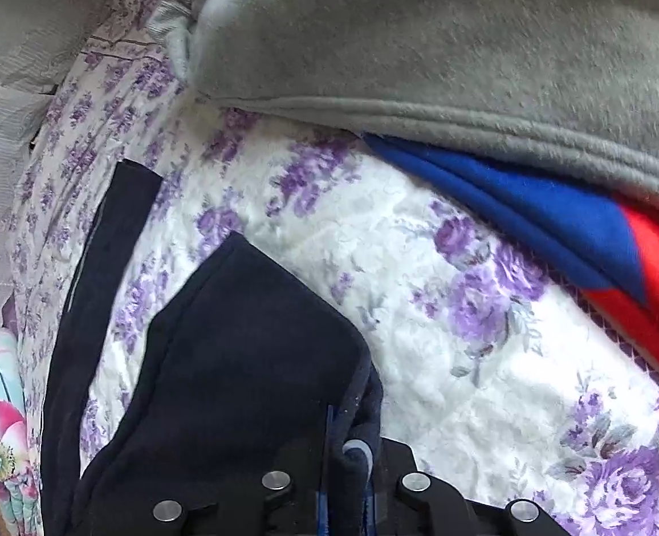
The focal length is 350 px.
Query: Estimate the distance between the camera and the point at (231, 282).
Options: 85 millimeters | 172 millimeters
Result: 172 millimeters
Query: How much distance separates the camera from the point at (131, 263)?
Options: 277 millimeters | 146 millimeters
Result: 277 millimeters
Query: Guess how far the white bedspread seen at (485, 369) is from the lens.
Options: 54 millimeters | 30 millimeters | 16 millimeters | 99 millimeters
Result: 99 millimeters
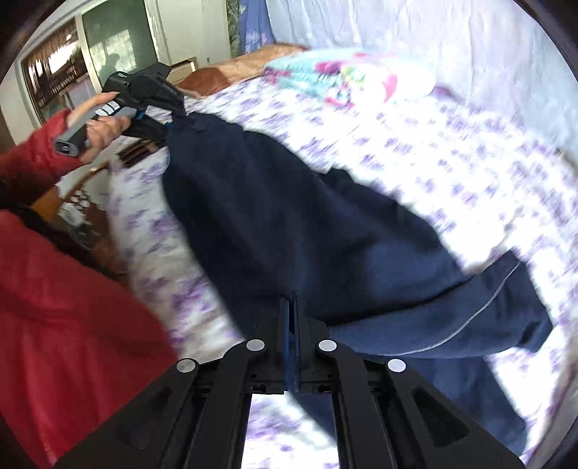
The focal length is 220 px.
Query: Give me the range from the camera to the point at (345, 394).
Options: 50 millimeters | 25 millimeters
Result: 50 millimeters
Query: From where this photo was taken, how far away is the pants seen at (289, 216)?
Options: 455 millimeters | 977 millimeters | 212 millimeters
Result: 212 millimeters
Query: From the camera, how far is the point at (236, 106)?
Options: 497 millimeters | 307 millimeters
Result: 497 millimeters
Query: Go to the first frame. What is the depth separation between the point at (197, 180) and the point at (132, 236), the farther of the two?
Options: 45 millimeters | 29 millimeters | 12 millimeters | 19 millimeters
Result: 45 millimeters
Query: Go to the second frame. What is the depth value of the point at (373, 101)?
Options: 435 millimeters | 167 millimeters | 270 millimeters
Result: 435 millimeters
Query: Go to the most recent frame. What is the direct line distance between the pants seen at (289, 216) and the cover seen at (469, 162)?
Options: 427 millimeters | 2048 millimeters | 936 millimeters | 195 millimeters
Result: 427 millimeters
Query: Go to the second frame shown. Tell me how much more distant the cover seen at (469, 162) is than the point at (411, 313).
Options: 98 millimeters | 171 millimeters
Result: 171 millimeters
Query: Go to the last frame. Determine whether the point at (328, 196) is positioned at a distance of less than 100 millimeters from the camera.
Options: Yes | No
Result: No
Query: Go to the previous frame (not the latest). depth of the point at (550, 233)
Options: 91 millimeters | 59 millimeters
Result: 91 millimeters
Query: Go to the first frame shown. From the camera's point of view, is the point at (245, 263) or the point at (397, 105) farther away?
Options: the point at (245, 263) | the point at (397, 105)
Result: the point at (245, 263)
